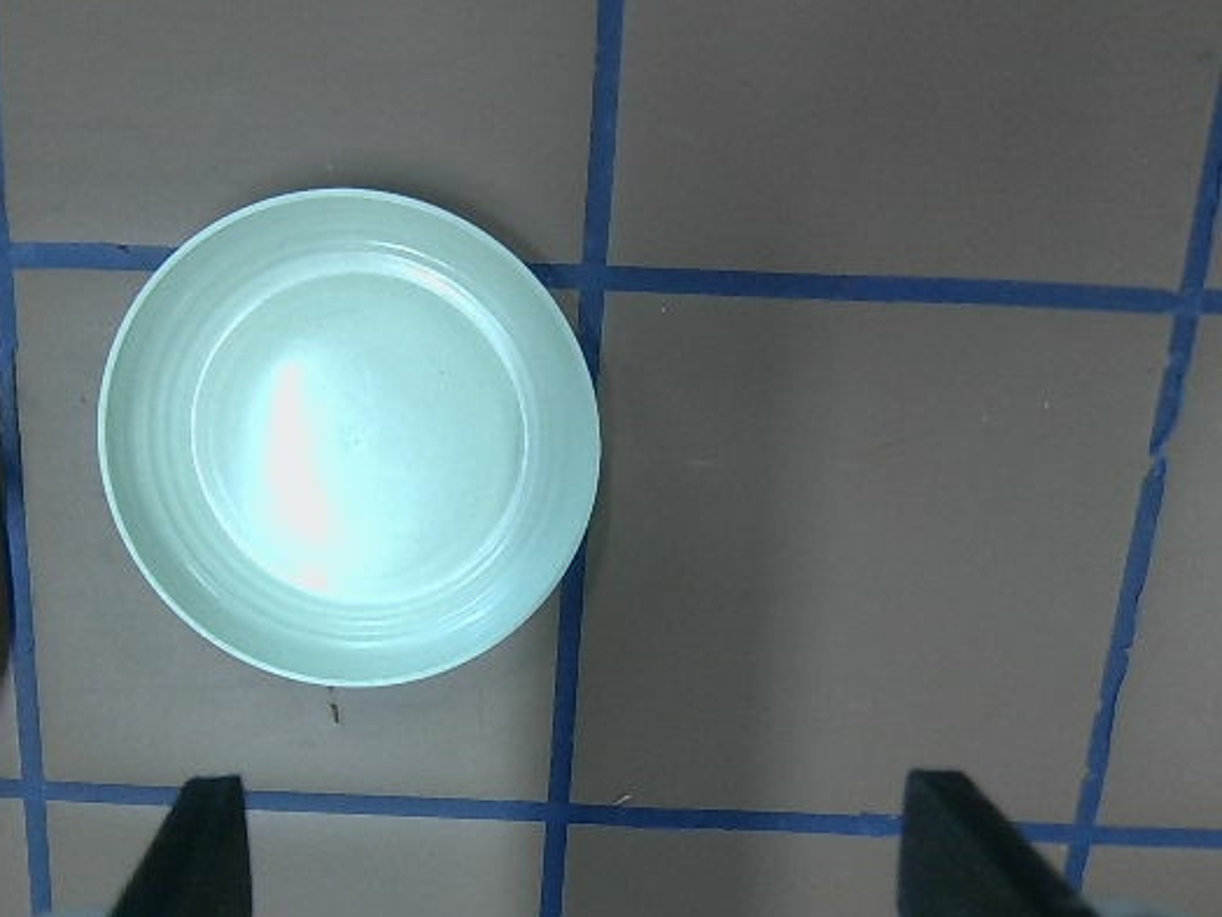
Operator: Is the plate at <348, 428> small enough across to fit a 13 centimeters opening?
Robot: No.
